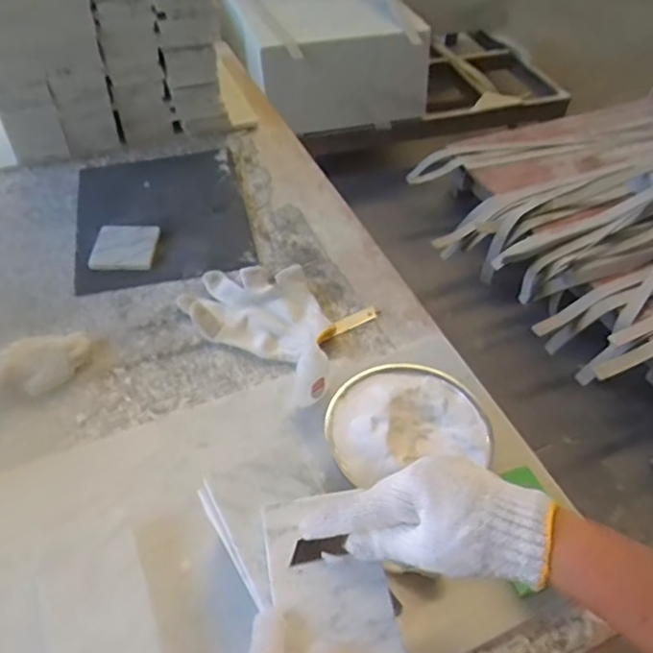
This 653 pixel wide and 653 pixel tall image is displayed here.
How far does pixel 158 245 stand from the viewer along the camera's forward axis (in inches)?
30.63

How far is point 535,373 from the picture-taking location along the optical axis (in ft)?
5.567

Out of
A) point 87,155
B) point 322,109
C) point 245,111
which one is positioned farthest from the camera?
point 322,109

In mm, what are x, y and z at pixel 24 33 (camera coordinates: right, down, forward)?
(-388, -377, 756)

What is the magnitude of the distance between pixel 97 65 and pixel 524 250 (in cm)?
138.5

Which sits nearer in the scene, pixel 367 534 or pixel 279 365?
pixel 367 534

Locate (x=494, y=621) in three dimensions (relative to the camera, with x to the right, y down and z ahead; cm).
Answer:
(13.9, 24.4, 48.7)

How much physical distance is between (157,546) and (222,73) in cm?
86.3

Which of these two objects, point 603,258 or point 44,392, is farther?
point 603,258

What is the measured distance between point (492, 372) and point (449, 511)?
150.0 cm

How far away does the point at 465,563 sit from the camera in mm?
351

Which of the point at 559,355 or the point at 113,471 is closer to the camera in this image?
the point at 113,471

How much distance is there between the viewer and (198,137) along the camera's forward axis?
0.958 metres

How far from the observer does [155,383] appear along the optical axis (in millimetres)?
640

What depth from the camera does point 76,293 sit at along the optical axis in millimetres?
720

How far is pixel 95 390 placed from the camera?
62.7cm

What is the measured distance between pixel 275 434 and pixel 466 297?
1465mm

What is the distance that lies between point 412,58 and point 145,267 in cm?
157.8

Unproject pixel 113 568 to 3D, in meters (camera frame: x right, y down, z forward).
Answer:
(-0.169, 0.193, 0.468)

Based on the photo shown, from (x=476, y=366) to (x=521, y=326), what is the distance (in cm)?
18.2

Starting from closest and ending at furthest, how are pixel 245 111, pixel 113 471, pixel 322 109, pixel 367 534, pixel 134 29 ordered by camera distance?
pixel 367 534 < pixel 113 471 < pixel 134 29 < pixel 245 111 < pixel 322 109

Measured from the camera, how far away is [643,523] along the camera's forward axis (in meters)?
1.466

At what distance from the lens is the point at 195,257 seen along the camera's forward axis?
0.767 meters
